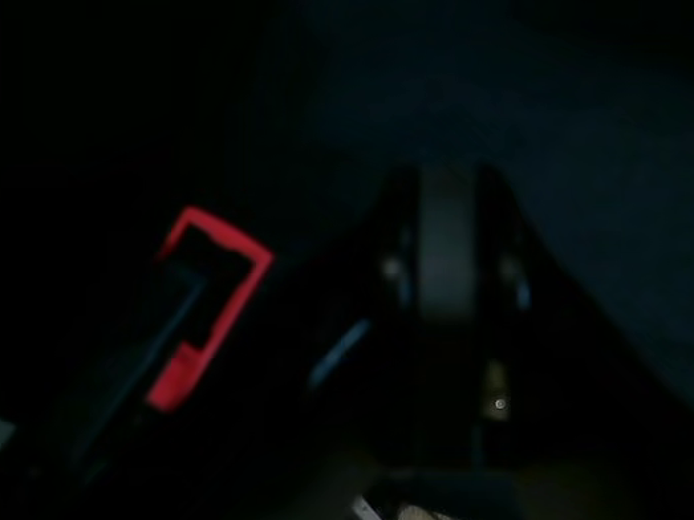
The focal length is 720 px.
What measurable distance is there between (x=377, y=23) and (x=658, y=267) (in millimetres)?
110

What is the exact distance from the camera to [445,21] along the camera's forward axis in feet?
0.667

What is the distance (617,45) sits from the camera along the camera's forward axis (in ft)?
0.653

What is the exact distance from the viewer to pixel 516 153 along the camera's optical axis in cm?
20.8

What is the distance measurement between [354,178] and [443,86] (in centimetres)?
3.7

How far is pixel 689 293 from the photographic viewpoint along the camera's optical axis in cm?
20.5

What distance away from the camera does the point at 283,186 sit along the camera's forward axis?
215 mm

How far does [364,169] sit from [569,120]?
0.062 metres

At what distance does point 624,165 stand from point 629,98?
19 millimetres

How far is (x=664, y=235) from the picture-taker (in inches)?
8.10

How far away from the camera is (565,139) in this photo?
20.7 centimetres

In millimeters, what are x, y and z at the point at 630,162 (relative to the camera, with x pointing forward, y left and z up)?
(205, -85, 29)

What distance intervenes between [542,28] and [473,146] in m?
0.039

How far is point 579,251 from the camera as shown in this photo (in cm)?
21.0

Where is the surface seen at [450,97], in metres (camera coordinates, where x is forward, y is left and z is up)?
(0.206, -0.030, 0.047)

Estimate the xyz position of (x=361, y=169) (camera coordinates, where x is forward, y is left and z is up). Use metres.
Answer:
(0.212, -0.005, 0.027)

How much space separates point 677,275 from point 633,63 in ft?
0.211

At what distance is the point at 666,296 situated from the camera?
0.206 m
